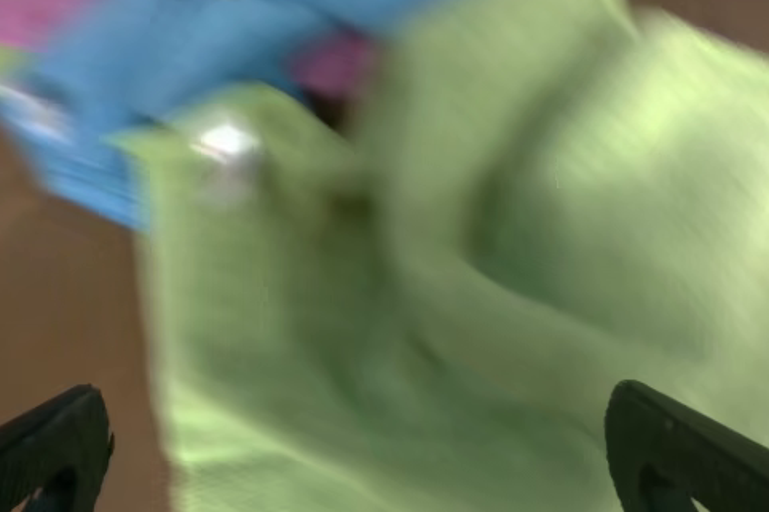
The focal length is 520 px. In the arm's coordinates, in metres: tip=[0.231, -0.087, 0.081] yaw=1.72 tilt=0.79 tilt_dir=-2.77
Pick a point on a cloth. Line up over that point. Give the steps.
Cloth: at (571, 227)
Where the gripper would land: (406, 422)
Gap right in the image ≈ 0.060 m
Gap up in the image ≈ 0.066 m
Image right, in the arm's axes = (cos(yaw), sin(yaw)) = (cos(1.72), sin(1.72)) = (-0.149, 0.989)
Image up, in the arm's axes = (-sin(yaw), cos(yaw)) = (-0.989, -0.149)
Move = gap right · image right + gap up · image up = 0.060 · (-0.149, 0.989) + 0.066 · (-0.989, -0.149) = (-0.074, 0.050) m
New position = tip + move = (0.231, -0.087) + (-0.074, 0.050) = (0.157, -0.037) m
Distance to move = √((-0.074)² + 0.050²) = 0.089 m
Lined up before the move (within 0.02 m)? 0.089 ≥ 0.02, so no
